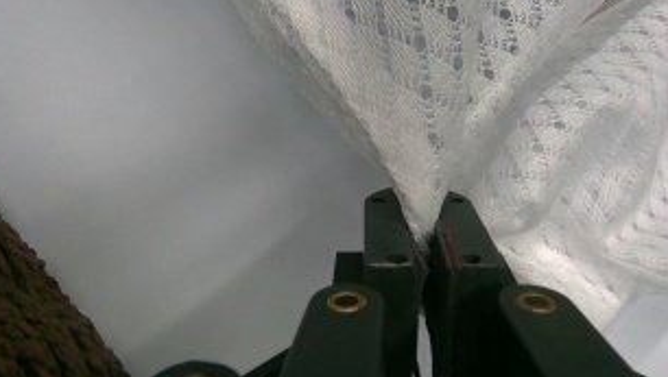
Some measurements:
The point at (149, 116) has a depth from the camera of 0.135 m.
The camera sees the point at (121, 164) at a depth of 0.130 m.
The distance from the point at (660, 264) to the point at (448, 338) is 0.091 m.
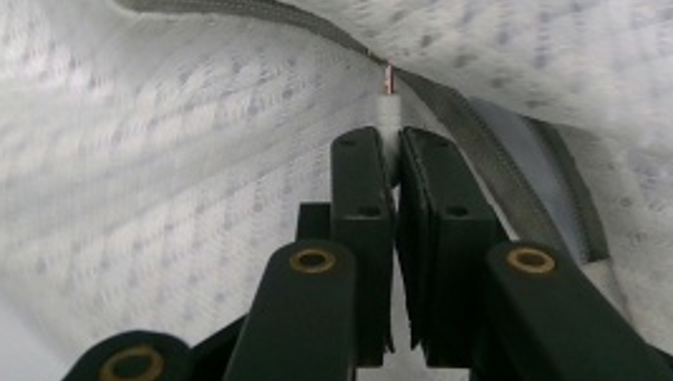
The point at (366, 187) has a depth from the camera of 0.088 m.
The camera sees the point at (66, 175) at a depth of 0.128 m.
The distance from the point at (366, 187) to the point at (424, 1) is 0.059 m.
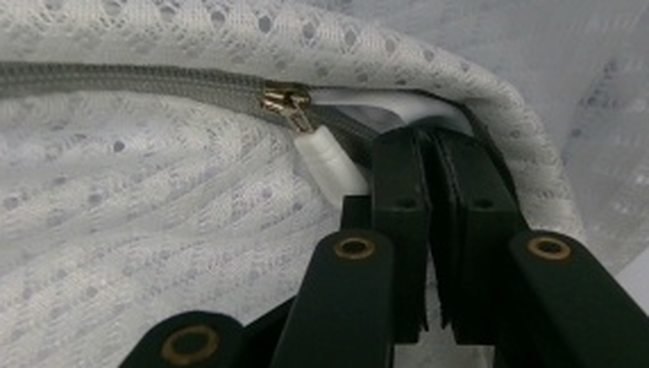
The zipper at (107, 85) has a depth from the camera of 0.109 m.
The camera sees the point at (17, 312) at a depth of 0.114 m.
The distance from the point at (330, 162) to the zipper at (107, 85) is 0.050 m.
